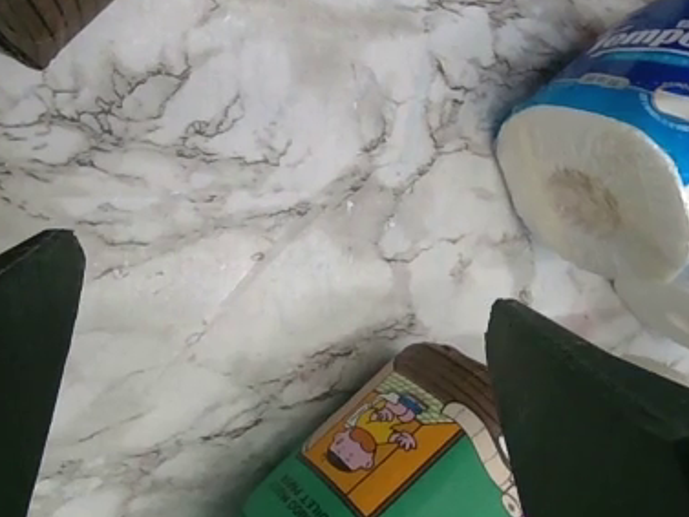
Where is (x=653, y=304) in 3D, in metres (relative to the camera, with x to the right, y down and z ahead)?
(0.194, 0.028, 0.461)

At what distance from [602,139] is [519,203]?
8.0 cm

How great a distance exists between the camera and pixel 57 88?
242 mm

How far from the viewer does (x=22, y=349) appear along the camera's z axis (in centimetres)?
11.6

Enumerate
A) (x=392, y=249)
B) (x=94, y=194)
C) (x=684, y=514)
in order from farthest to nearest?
(x=392, y=249) > (x=94, y=194) > (x=684, y=514)

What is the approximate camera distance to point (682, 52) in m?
0.325

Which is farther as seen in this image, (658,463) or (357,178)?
(357,178)

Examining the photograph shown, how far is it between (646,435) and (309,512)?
0.704 ft

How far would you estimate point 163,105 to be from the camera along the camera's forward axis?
0.266m

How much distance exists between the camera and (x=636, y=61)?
0.329 metres

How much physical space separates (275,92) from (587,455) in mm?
219

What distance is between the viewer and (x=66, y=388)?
273 millimetres

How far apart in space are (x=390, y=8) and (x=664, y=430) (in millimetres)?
265

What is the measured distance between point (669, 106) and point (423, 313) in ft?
0.501

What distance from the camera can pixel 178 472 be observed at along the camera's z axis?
1.030ft

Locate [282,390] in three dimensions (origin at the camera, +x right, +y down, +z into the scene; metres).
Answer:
(-0.029, 0.061, 0.337)

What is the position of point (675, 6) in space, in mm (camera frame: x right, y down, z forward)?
(162, -124, 352)

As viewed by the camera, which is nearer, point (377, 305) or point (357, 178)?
point (357, 178)

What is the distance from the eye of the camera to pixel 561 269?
0.444 meters

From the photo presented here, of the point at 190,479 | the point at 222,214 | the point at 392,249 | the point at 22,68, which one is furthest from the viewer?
the point at 392,249

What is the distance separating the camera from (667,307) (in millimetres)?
453

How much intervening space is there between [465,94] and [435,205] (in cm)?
5.7

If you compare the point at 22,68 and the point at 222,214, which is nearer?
the point at 22,68
